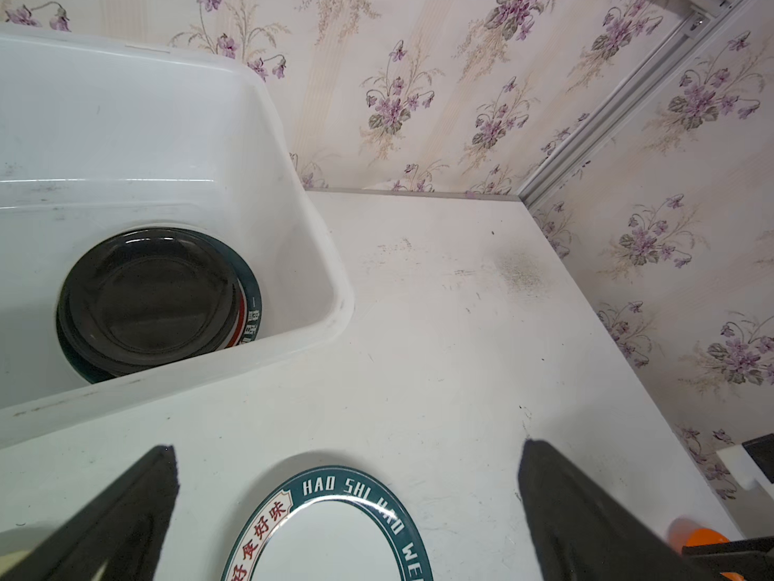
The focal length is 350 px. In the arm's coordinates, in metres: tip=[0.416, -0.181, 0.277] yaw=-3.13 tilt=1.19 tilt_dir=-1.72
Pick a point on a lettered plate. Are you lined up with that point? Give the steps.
Lettered plate: pixel (333, 534)
Spot straight below the gripper: (241, 533)
Offset right in the image ≈ 0.079 m
Offset up in the image ≈ 0.002 m
Image right, in the arm's axes = (cos(yaw), sin(yaw)) = (cos(-3.13), sin(-3.13)) = (-1.000, -0.012)
Image up, in the arm's axes = (-sin(yaw), cos(yaw)) = (0.012, -1.000)
Move = offset right × image right + offset up × image up = 0.079 × (-1.000, -0.012) + 0.002 × (0.012, -1.000) = (-0.079, -0.003) m
Goal = tip + move = (0.416, -0.181) + (-0.079, -0.003) = (0.337, -0.184) m
Length of the move = √((-0.079)² + (-0.003)²) = 0.079 m
Lined up (within 0.02 m)? 0.079 ≥ 0.02, so no
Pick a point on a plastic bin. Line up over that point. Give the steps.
Plastic bin: pixel (17, 113)
Spot straight below the gripper: (241, 533)
Offset right in the image ≈ -0.265 m
Offset up in the image ≈ 0.285 m
Image right, in the arm's axes = (cos(yaw), sin(yaw)) = (cos(-3.13), sin(-3.13)) = (-1.000, -0.012)
Image up, in the arm's axes = (-sin(yaw), cos(yaw)) = (0.012, -1.000)
Move = offset right × image right + offset up × image up = -0.265 × (-1.000, -0.012) + 0.285 × (0.012, -1.000) = (0.268, -0.282) m
Goal = tip + move = (0.416, -0.181) + (0.268, -0.282) = (0.684, -0.463) m
Length of the move = √(0.268² + (-0.282)²) = 0.389 m
Lined up before moving (within 0.02 m)? 0.389 ≥ 0.02, so no
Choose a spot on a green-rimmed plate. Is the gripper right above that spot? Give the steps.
Green-rimmed plate: pixel (250, 305)
Spot straight below the gripper: (241, 533)
Offset right in the image ≈ -0.026 m (as if seen from straight overhead; perspective puts the point's pixel right of the landing spot)
Offset up in the image ≈ 0.183 m
Image right, in the arm's axes = (cos(yaw), sin(yaw)) = (cos(-3.13), sin(-3.13)) = (-1.000, -0.012)
Image up, in the arm's axes = (-sin(yaw), cos(yaw)) = (0.012, -1.000)
Move = offset right × image right + offset up × image up = -0.026 × (-1.000, -0.012) + 0.183 × (0.012, -1.000) = (0.028, -0.183) m
Goal = tip + move = (0.416, -0.181) + (0.028, -0.183) = (0.444, -0.364) m
Length of the move = √(0.028² + (-0.183)²) = 0.185 m
Lined up (within 0.02 m)? 0.185 ≥ 0.02, so no
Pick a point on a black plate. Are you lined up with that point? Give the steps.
Black plate: pixel (151, 299)
Spot straight below the gripper: (241, 533)
Offset right in the image ≈ -0.118 m
Offset up in the image ≈ 0.169 m
Image right, in the arm's axes = (cos(yaw), sin(yaw)) = (cos(-3.13), sin(-3.13)) = (-1.000, -0.012)
Image up, in the arm's axes = (-sin(yaw), cos(yaw)) = (0.012, -1.000)
Move = offset right × image right + offset up × image up = -0.118 × (-1.000, -0.012) + 0.169 × (0.012, -1.000) = (0.120, -0.168) m
Goal = tip + move = (0.416, -0.181) + (0.120, -0.168) = (0.536, -0.349) m
Length of the move = √(0.120² + (-0.168)²) = 0.206 m
Lined up (within 0.02 m)? 0.206 ≥ 0.02, so no
